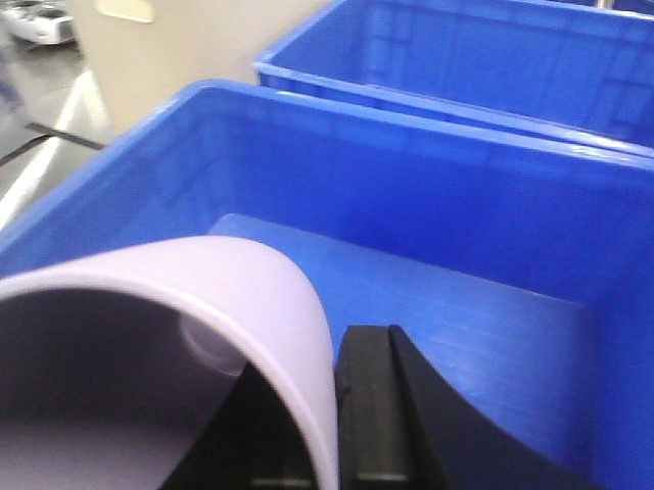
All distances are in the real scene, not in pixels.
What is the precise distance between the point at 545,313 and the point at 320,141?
0.868ft

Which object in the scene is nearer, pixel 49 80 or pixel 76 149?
pixel 76 149

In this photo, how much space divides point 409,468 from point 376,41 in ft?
2.493

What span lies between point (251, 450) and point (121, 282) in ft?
0.110

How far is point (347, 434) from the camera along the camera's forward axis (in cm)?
8.2

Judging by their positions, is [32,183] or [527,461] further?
[32,183]

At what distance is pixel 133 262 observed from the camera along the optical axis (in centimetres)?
9.3

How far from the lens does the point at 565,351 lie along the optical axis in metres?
0.447

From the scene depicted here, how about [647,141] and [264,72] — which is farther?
[647,141]

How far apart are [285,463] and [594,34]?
0.708 meters

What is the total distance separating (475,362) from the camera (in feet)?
1.441

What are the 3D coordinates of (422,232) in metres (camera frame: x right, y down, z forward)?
(0.095, 0.004, 0.494)

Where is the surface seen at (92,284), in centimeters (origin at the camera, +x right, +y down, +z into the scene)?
(-3.7, 0.9, 8.0)

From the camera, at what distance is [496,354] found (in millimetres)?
445

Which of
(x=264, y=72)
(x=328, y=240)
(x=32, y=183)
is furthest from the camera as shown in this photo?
(x=32, y=183)

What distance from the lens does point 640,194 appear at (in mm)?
391

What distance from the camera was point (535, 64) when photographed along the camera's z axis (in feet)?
2.243

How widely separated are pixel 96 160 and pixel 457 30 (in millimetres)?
525

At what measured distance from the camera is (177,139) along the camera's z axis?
18.00 inches

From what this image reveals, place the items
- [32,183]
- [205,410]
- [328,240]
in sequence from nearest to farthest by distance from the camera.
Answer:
[205,410] < [328,240] < [32,183]

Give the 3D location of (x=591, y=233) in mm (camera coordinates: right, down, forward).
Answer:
(223, 5, 428)

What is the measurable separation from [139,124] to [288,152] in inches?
5.40

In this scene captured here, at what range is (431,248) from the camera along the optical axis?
505 mm
